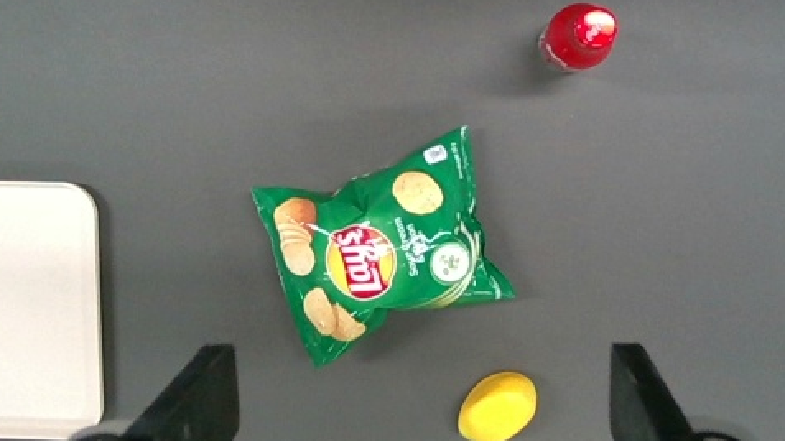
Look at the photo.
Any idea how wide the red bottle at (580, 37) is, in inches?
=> 1.9 inches
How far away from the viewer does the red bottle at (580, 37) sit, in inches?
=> 18.7 inches
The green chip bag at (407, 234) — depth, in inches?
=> 20.9 inches
